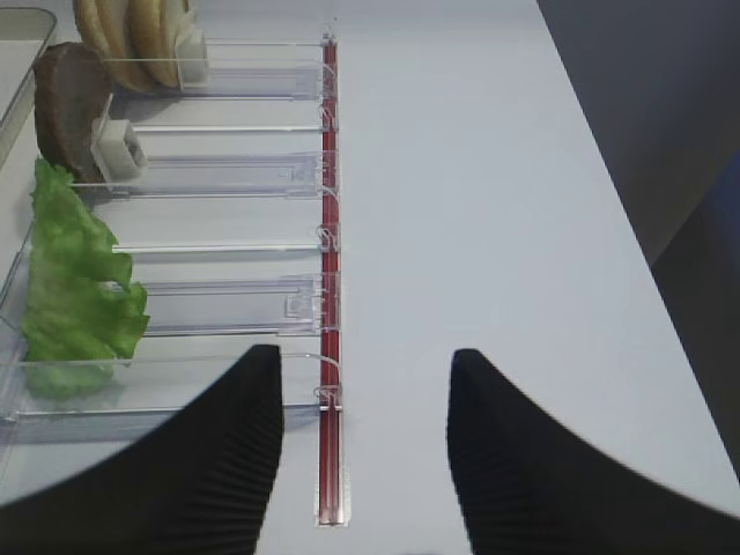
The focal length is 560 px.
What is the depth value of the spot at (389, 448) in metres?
0.288

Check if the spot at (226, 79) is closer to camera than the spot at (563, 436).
No.

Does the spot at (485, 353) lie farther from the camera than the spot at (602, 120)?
No.

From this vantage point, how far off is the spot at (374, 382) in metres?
0.309

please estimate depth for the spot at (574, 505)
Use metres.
0.062

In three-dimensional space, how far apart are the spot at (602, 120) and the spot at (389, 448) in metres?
0.612

